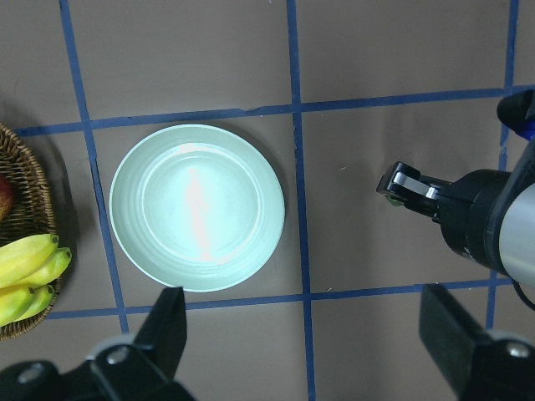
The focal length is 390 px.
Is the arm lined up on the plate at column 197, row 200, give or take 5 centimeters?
No
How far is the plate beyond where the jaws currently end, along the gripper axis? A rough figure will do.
30 centimeters
